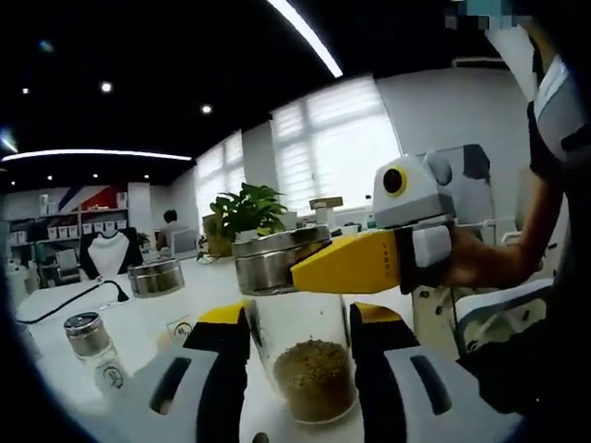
seasoning bottle in frame - yes
more distant of the point at x=182, y=295 / the point at x=343, y=98 - the point at x=343, y=98
